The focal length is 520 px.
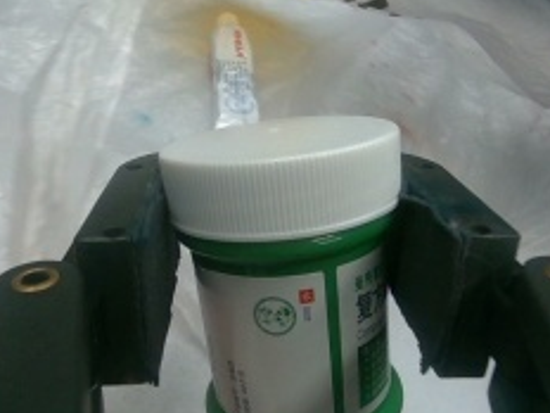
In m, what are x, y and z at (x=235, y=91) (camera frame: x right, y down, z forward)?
(-0.021, -0.061, 0.276)

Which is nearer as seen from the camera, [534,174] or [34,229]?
[34,229]

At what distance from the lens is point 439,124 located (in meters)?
0.320

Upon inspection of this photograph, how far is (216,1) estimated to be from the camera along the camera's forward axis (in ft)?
1.147

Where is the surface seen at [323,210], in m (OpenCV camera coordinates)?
(0.007, 0.001, 0.077)

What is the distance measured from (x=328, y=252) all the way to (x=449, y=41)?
34.8 cm

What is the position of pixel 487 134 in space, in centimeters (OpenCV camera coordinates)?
(12.9, -4.4, 32.2)

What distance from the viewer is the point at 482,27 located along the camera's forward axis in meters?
0.246

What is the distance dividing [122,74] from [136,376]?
0.234 meters

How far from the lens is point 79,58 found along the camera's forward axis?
0.922ft

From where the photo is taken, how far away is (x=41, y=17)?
29.5 centimetres

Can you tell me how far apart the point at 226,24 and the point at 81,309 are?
0.889ft

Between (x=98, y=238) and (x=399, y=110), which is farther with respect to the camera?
(x=399, y=110)

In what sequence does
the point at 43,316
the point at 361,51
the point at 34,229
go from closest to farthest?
the point at 43,316
the point at 34,229
the point at 361,51

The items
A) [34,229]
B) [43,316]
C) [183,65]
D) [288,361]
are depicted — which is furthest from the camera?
[183,65]

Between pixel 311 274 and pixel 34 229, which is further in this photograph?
pixel 34 229

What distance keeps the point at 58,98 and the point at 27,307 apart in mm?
217

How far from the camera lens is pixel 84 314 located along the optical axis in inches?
2.69

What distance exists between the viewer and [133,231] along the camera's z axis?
0.245 ft

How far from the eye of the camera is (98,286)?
0.250 feet

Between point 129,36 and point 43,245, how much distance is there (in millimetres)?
152

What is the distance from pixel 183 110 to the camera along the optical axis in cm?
27.5

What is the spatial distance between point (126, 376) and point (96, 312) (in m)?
0.012
